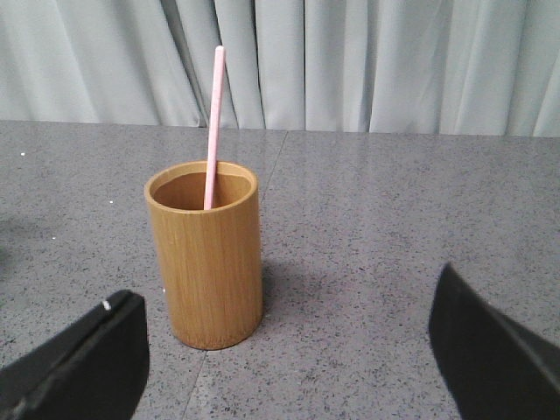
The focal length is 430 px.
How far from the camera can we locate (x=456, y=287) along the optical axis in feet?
0.351

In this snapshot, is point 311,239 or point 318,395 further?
point 311,239

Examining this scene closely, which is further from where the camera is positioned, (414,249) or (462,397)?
(414,249)

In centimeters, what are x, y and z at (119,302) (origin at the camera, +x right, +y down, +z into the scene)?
(-3.8, 2.4, 10.3)

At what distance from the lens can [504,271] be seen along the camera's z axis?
1.367ft

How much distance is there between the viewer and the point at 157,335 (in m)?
0.361

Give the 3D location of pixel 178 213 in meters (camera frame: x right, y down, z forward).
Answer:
(-0.064, 0.009, 0.281)

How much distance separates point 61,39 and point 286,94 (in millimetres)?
395

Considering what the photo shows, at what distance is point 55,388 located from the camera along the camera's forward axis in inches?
2.93

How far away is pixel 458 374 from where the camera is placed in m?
0.100

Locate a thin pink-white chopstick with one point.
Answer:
(213, 122)

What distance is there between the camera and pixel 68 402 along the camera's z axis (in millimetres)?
79

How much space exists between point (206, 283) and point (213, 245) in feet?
0.113

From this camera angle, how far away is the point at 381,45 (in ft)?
2.145

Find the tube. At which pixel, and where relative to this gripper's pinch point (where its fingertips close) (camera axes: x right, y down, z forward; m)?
(208, 262), offset (-0.051, 0.012, 0.183)

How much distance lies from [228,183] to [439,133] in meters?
0.492

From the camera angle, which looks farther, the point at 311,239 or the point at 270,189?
the point at 270,189

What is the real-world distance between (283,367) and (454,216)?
28.5cm

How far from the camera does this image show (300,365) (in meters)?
0.331
